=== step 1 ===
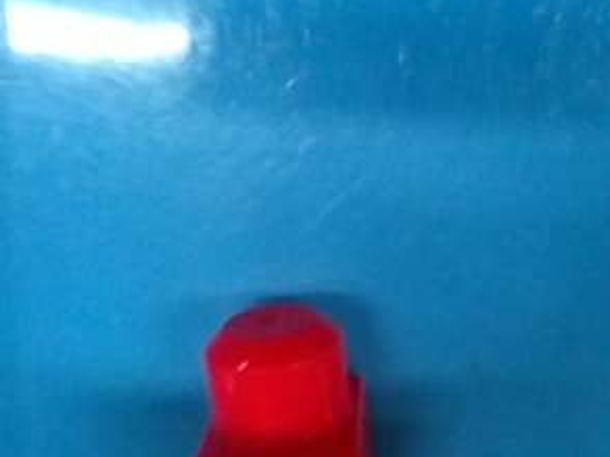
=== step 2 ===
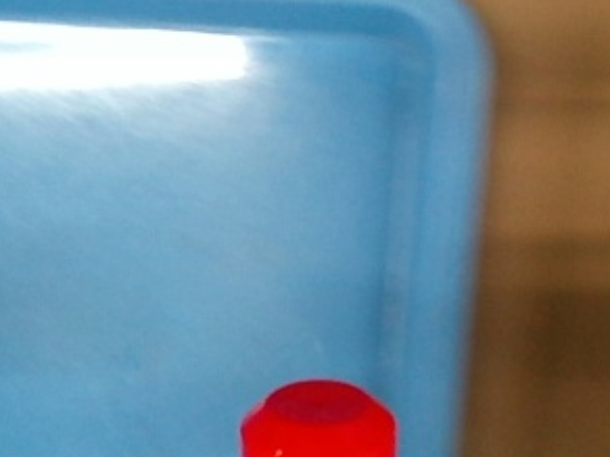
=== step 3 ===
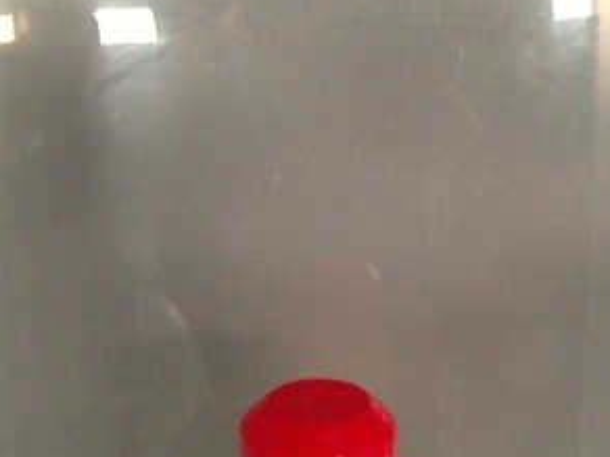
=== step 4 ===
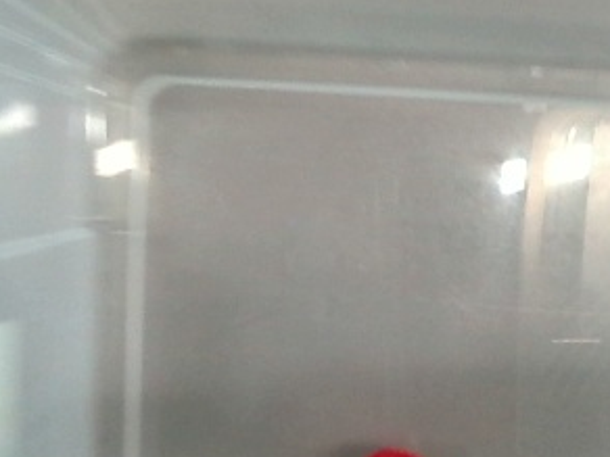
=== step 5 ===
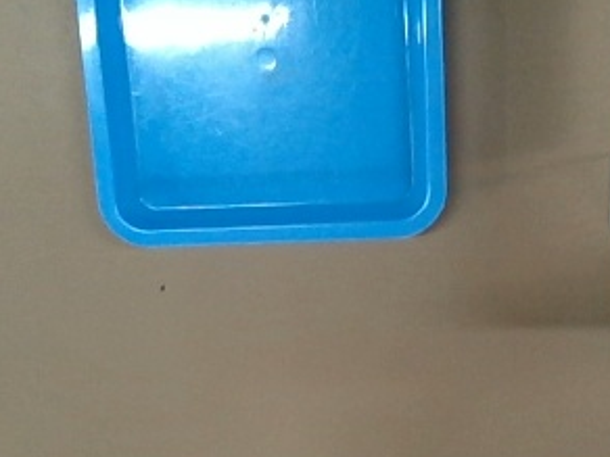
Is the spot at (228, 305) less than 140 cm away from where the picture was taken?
yes
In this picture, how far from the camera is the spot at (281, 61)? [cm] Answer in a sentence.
From where the picture was taken, the spot at (281, 61) is about 62.6 cm away.
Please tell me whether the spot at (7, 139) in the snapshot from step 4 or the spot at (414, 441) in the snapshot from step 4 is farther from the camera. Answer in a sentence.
Ranking the spot at (7, 139) in the snapshot from step 4 and the spot at (414, 441) in the snapshot from step 4 by depth, the farther comes out as the spot at (414, 441) in the snapshot from step 4.
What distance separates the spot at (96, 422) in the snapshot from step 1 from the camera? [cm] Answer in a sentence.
In camera coordinates, the spot at (96, 422) in the snapshot from step 1 has a depth of 18.1 cm.
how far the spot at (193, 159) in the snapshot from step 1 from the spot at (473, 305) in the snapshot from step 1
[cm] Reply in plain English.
Straight-line distance, the spot at (193, 159) in the snapshot from step 1 to the spot at (473, 305) in the snapshot from step 1: 6.5 cm.
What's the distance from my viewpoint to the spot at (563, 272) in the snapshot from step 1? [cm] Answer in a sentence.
The range from the camera to the spot at (563, 272) in the snapshot from step 1 is 16.5 cm.
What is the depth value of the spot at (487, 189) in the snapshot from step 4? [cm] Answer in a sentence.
Relative to the camera, the spot at (487, 189) in the snapshot from step 4 sits at a depth of 29.7 cm.
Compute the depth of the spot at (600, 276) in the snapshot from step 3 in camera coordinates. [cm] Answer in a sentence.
The spot at (600, 276) in the snapshot from step 3 lies at roughly 17.7 cm from the camera.
